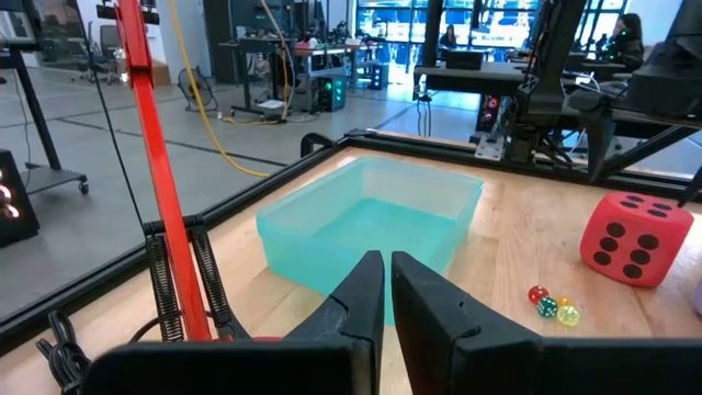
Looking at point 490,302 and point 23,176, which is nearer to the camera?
point 490,302

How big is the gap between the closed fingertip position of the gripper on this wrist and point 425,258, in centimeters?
32.8

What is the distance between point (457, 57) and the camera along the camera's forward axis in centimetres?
116.4

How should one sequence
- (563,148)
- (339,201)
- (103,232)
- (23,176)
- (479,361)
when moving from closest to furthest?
1. (479,361)
2. (339,201)
3. (563,148)
4. (103,232)
5. (23,176)

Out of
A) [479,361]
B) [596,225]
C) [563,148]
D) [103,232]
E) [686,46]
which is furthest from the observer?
[103,232]

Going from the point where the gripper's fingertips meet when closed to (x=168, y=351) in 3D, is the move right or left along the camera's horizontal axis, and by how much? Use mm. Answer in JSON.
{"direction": "left", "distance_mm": 29}

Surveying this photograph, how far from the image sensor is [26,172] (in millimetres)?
2356

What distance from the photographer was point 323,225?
479mm

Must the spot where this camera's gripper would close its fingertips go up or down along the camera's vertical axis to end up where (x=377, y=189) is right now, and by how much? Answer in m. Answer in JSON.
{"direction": "up", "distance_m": 0.038}

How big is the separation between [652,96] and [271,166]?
2857mm

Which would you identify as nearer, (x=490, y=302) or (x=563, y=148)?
(x=490, y=302)

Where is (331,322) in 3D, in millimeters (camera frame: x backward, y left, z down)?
(-64, 4, 22)

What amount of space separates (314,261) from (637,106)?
0.34 m

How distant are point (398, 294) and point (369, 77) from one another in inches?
203.60

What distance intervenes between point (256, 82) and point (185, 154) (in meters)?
2.36

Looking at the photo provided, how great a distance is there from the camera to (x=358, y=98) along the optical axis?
5.27 m

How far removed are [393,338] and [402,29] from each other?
4881mm

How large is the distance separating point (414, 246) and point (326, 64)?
463.8 centimetres

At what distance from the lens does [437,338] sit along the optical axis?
67 millimetres

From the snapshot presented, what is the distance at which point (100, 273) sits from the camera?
0.35 m

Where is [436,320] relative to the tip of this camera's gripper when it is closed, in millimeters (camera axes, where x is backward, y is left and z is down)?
(43, -5, 3)

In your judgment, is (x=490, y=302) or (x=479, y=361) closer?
(x=479, y=361)

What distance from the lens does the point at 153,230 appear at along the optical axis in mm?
198

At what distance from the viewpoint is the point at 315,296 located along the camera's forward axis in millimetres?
362

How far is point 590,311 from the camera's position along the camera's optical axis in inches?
13.94

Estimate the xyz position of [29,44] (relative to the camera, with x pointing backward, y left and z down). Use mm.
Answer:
(-2130, 1962, -949)

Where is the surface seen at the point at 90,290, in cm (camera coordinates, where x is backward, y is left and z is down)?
(-33.6, 25.2, 8.5)
